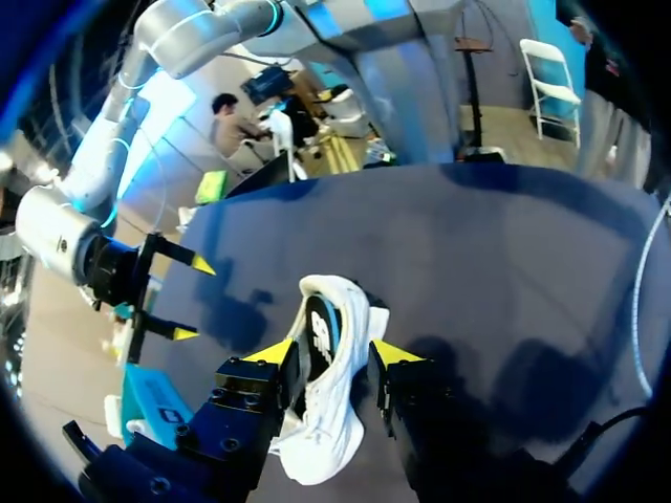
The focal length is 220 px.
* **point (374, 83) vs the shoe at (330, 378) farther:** point (374, 83)
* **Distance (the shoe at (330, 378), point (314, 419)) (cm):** 5.2
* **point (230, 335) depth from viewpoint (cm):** 40.6
